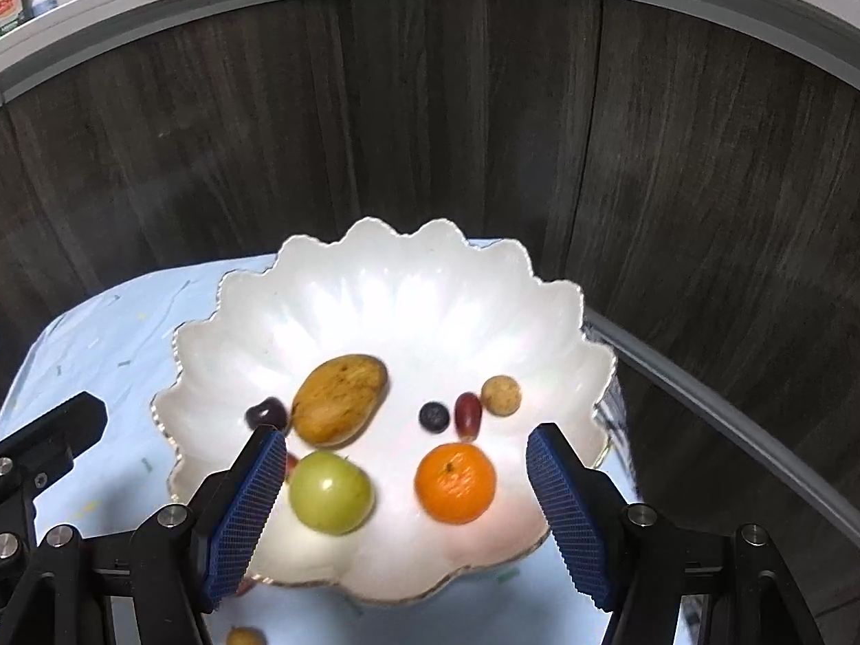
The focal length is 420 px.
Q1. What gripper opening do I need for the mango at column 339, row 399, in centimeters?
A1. 4.9 cm.

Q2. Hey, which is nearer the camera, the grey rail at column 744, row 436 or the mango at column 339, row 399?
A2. The mango.

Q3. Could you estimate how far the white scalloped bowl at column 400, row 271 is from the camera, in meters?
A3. 0.348 m.

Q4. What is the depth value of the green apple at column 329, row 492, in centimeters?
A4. 20.6 cm.

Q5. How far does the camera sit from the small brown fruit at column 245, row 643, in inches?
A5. 6.6 in.

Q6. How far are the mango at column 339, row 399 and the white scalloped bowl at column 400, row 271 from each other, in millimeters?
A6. 133 mm.

